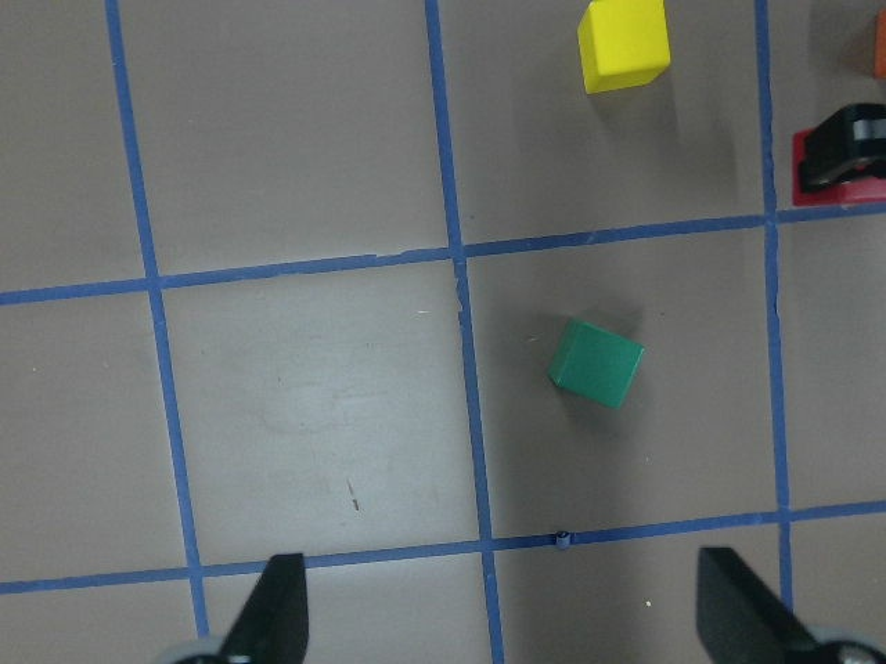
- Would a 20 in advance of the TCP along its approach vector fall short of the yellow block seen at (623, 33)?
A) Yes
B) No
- B
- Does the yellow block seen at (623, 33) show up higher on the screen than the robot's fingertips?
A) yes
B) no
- A
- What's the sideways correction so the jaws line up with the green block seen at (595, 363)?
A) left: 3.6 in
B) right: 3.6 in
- B
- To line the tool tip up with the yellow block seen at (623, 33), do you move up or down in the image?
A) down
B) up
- B
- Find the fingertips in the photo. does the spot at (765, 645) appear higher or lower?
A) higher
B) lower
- B
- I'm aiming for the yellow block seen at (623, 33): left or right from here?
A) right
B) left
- A
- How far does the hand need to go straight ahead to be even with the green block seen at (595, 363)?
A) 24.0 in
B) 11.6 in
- B
